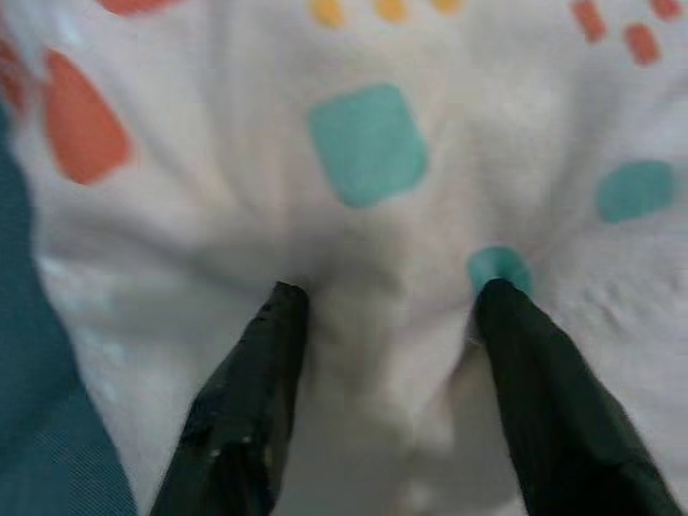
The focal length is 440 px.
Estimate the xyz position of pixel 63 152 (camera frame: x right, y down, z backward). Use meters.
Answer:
(-0.060, -0.022, -0.092)

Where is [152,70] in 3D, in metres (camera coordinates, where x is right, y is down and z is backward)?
(-0.040, -0.038, -0.090)

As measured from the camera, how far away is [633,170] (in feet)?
0.319

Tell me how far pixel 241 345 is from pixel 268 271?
0.023 meters

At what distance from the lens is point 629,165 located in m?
0.097

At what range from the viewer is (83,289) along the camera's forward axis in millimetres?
103

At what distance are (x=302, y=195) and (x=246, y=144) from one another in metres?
0.016

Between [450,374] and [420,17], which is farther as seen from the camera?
[450,374]

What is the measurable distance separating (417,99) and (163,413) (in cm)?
9.2

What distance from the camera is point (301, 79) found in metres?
0.086

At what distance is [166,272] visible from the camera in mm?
101

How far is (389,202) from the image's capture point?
0.294 feet

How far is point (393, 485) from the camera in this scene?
99mm

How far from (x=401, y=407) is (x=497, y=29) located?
0.081 m

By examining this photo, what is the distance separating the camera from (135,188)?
9.2 cm

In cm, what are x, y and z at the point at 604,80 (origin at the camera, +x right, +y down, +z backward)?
(5.5, -3.8, -9.4)

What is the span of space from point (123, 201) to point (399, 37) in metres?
0.065

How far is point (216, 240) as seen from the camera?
0.096 m

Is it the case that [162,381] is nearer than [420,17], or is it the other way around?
[420,17]

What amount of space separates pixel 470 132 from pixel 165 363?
88 mm
